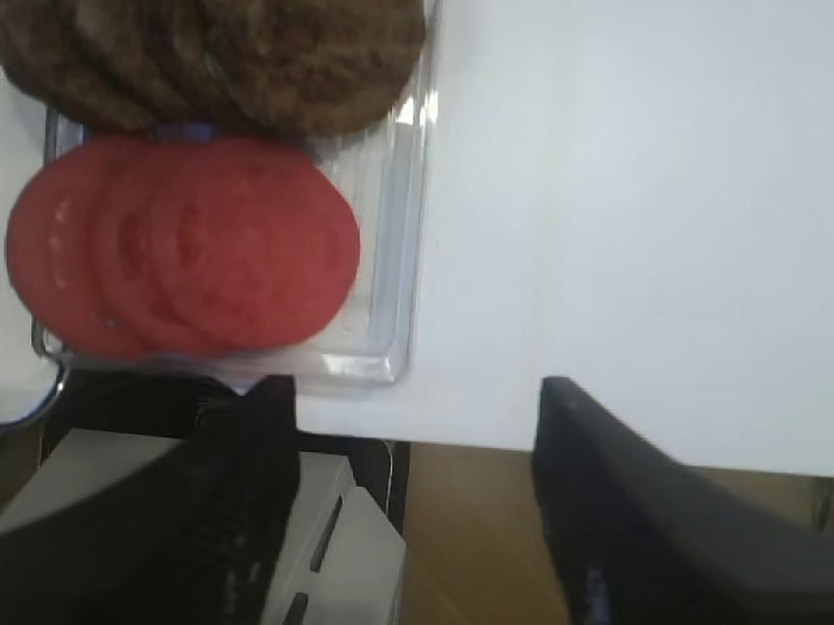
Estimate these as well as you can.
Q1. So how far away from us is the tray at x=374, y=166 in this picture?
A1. 27.2 cm.

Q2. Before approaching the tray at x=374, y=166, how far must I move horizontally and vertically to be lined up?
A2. 1.8 cm to the left / 1.9 cm up.

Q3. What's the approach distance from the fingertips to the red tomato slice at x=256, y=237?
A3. 12.7 cm.

